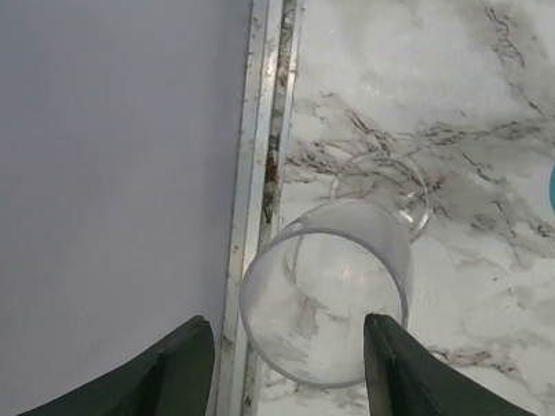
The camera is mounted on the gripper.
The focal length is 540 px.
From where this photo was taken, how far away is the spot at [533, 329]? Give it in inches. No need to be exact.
14 in
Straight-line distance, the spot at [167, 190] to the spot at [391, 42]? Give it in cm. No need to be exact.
17 cm
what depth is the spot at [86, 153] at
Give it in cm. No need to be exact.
23 cm
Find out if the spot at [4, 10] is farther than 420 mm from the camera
no
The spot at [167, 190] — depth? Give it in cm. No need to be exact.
31 cm
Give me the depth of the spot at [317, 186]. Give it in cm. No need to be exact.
38 cm
